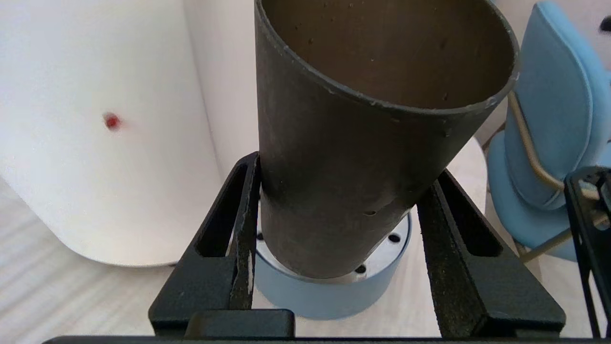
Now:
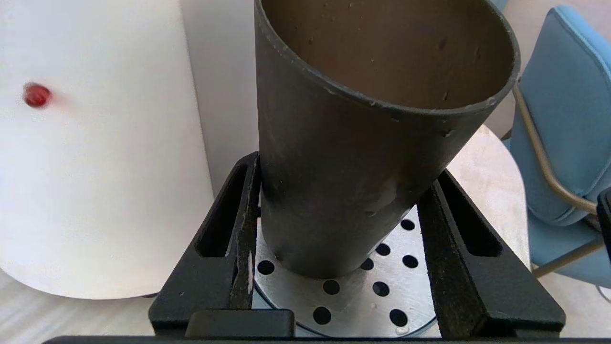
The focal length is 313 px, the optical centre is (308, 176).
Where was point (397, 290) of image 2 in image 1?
hidden
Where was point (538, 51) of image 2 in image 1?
[524, 45]
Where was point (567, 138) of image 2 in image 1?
[550, 127]
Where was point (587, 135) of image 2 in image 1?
[566, 124]
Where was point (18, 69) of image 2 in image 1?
[101, 105]
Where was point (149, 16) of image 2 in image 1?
[181, 65]
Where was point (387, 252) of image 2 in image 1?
hidden
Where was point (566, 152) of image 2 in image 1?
[549, 140]
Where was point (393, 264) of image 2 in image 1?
hidden
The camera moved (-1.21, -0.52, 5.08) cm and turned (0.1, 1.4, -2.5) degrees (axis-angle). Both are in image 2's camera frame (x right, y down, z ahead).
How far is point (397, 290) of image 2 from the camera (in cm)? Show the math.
Same point in image 1: hidden, so can't triangulate
Estimated depth: about 15.8 cm
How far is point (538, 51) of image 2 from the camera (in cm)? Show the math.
Same point in image 1: (524, 45)
Lens distortion: small
With the camera's turn undone = (524, 45) rotated by (-0.1, -1.4, 2.5) degrees = (518, 57)
Disparity in x = 518 - 538 = -20 px
Pixels from centre = 518 - 308 = 210 px
Depth = (focal length * move right - pixels from centre * move ahead) / disparity = (313 * (-1.21) - 210 * 5.08) / (-20) = (-378.73 - 1066.8) / (-20) = -1445.53 / (-20) = 72.3 cm
